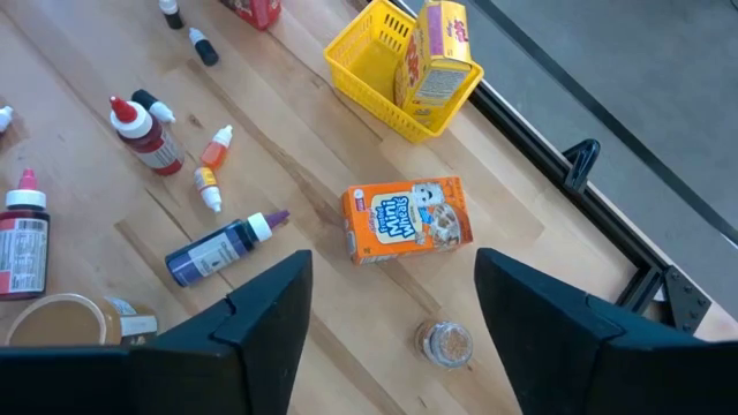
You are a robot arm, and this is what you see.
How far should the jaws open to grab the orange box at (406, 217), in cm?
7.4 cm

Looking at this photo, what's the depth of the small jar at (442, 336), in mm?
336 mm

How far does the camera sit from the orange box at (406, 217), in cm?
37.6 cm

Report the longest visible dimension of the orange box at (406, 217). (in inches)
4.9 in

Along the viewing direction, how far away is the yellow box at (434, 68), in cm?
34.1 cm

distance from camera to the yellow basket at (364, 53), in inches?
18.3 in

